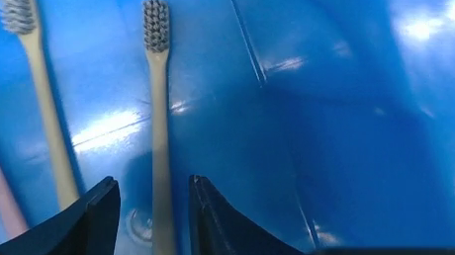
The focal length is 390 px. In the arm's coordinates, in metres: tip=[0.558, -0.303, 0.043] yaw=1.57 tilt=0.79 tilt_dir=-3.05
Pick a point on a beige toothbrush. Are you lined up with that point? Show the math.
Beige toothbrush: pixel (158, 142)
Spot straight below the gripper: (155, 180)
Offset right in the picture ≈ 0.001 m
Offset up in the picture ≈ 0.015 m
Picture right, in the arm's axes = (cos(yaw), sin(yaw)) = (cos(1.57), sin(1.57)) = (0.001, 1.000)
Picture up, in the arm's axes = (-sin(yaw), cos(yaw)) = (-1.000, 0.001)
Move = offset right × picture right + offset up × picture up = 0.001 × (0.001, 1.000) + 0.015 × (-1.000, 0.001) = (-0.015, 0.001) m
Goal = tip + move = (0.558, -0.303) + (-0.015, 0.001) = (0.543, -0.302) m
Distance to move = √((-0.015)² + 0.001²) = 0.015 m
Lined up (within 0.02 m)? 0.015 < 0.02, so yes
